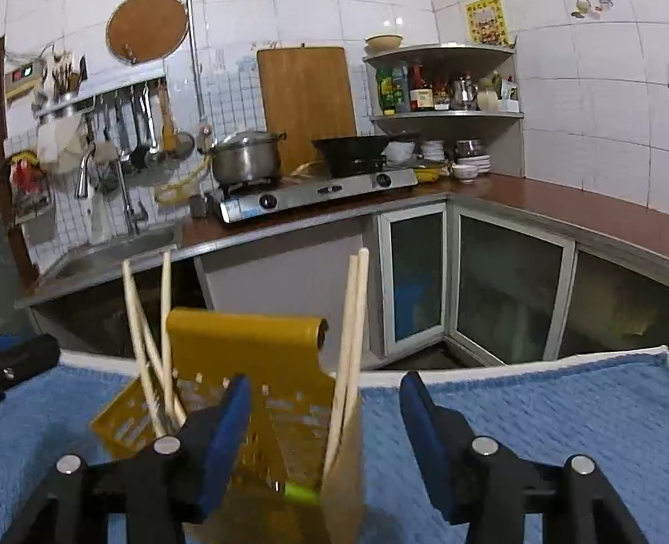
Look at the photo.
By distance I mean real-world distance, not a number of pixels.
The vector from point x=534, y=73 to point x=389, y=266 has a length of 1.1 m.
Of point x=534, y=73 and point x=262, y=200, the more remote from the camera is point x=534, y=73.
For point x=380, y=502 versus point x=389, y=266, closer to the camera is point x=380, y=502.
